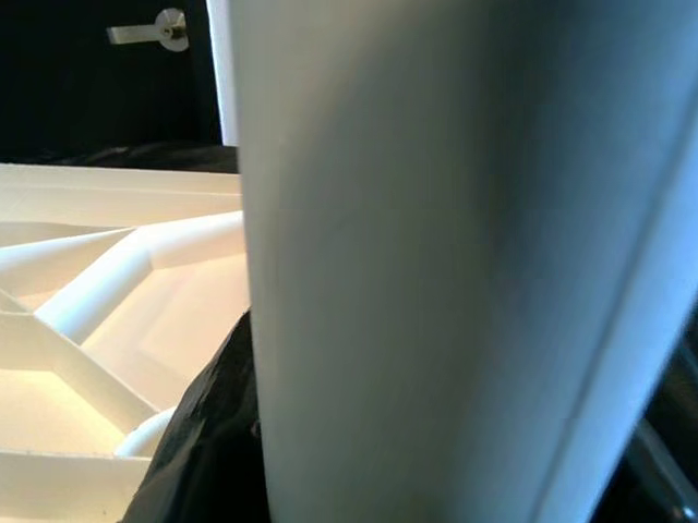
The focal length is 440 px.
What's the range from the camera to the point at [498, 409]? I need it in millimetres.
approx. 54 millimetres
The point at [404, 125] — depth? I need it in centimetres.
approx. 4.3 centimetres
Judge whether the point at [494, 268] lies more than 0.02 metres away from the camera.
yes
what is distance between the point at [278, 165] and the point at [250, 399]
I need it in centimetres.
approx. 3.5 centimetres
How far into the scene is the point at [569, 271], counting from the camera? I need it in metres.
approx. 0.047 metres
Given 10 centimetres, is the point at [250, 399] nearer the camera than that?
yes
